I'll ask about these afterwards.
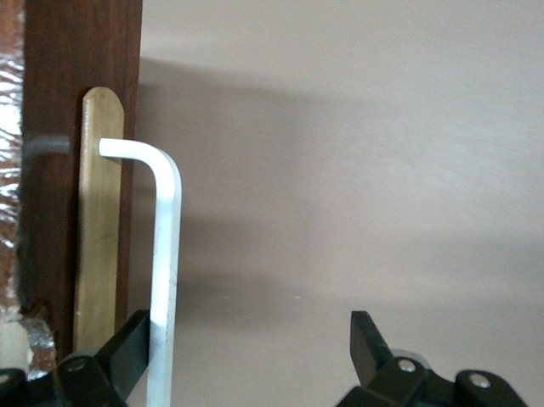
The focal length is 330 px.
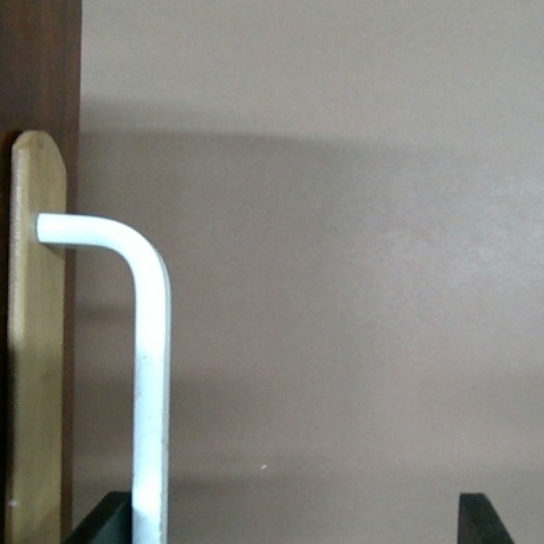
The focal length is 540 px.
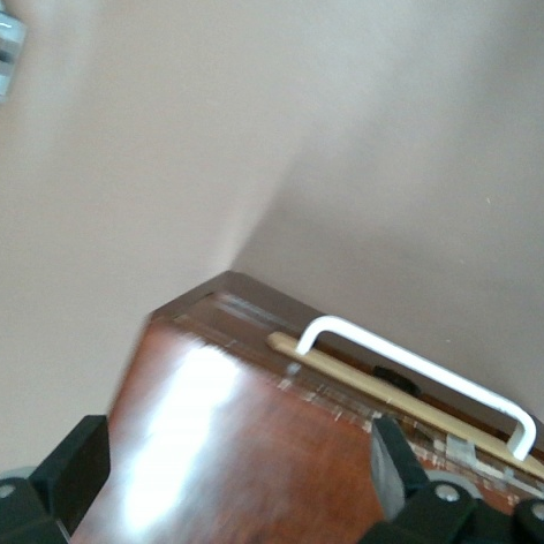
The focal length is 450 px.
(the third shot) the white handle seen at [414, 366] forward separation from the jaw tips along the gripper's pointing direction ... 134 millimetres
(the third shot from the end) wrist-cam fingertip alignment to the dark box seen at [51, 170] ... Left: 68 millimetres and up: 79 millimetres
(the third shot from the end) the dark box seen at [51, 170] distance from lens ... 115 millimetres
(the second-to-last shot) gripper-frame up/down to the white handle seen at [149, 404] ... Up: 46 millimetres
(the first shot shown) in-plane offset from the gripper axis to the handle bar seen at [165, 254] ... Left: 34 millimetres and up: 46 millimetres
